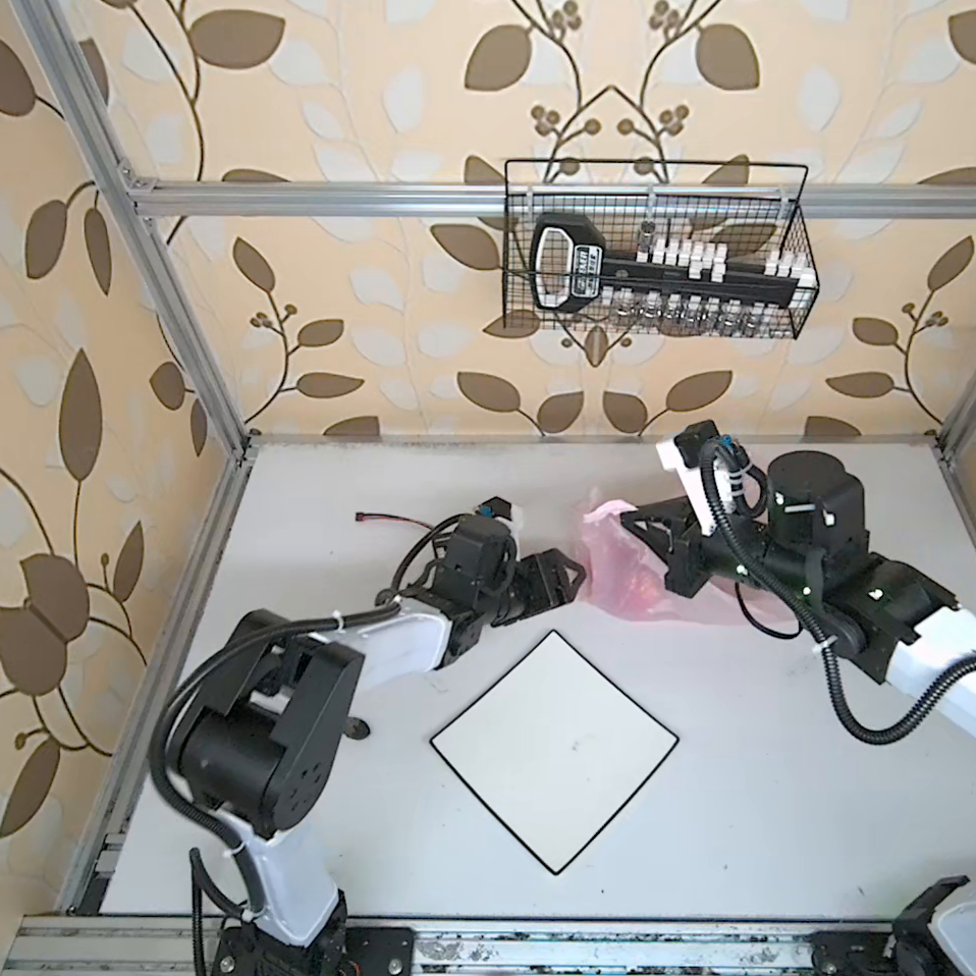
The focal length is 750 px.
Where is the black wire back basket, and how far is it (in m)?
(603, 250), 0.840 m
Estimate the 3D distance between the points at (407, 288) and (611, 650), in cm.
57.3
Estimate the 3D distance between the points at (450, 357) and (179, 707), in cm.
77.6
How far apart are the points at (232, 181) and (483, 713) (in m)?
0.737
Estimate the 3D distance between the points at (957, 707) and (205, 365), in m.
1.079
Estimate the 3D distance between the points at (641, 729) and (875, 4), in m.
0.837
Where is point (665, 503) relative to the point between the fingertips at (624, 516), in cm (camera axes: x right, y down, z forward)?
3.5, -1.1, -3.7
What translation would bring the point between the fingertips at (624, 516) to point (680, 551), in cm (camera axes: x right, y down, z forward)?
3.8, 3.0, -9.6
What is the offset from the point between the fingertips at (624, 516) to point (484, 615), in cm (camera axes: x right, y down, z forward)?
-13.9, 10.1, 2.4
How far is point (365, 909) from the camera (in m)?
0.801
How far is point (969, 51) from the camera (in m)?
0.820
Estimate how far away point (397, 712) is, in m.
0.924
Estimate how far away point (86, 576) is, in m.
0.887
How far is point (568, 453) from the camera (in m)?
1.242
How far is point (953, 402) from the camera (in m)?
1.191
